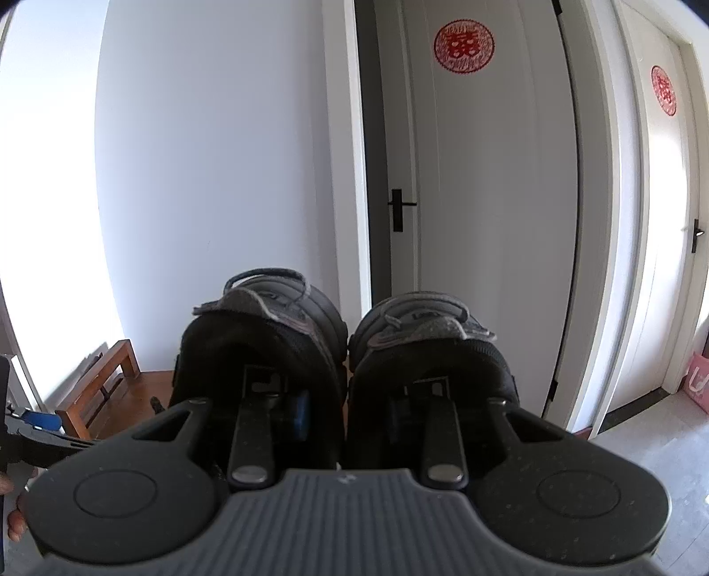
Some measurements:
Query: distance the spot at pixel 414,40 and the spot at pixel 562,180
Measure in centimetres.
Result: 76.5 centimeters
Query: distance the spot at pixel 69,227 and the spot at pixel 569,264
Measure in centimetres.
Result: 141.6 centimeters
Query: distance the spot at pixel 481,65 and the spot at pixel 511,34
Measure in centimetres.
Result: 17.4 centimeters
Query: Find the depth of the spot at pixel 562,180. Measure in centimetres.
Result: 86.2 centimeters
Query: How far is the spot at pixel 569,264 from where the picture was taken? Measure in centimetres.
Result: 93.6 centimeters
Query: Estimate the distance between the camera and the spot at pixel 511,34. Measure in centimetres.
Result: 75.1 centimeters
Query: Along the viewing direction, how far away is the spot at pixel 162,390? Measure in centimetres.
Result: 61.9 centimeters
